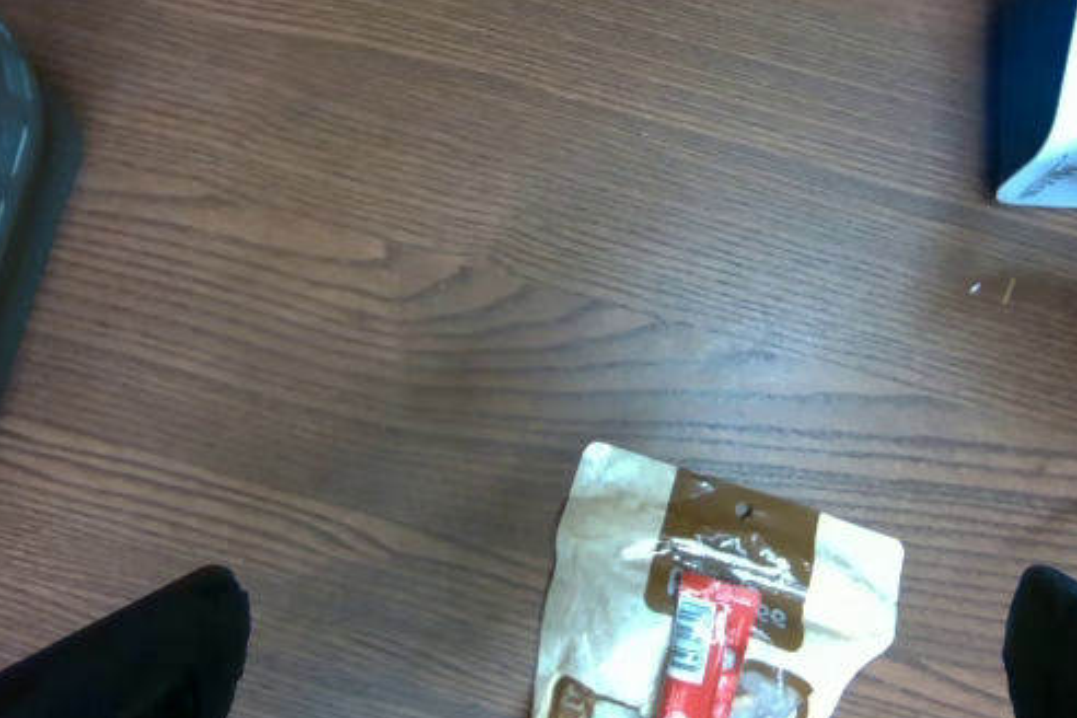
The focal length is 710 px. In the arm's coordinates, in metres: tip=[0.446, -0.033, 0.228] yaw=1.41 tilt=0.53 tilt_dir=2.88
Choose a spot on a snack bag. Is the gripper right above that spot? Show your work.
Snack bag: at (668, 530)
Going straight down, the gripper lands at: (585, 468)
Error right in the image: about 0.037 m
Error up in the image: about -0.026 m
Image right, in the arm's axes = (cos(yaw), sin(yaw)) = (cos(1.41), sin(1.41)) = (0.160, 0.987)
Image up, in the arm's axes = (-sin(yaw), cos(yaw)) = (-0.987, 0.160)
Move = error right * image right + error up * image up = 0.037 * (0.160, 0.987) + (-0.026) * (-0.987, 0.160) = (0.032, 0.032) m
Goal = tip + move = (0.446, -0.033) + (0.032, 0.032) = (0.478, -0.001) m
Length of the move = sqrt(0.032^2 + 0.032^2) = 0.045 m
Lined up (within 0.02 m)? 0.045 >= 0.02, so no
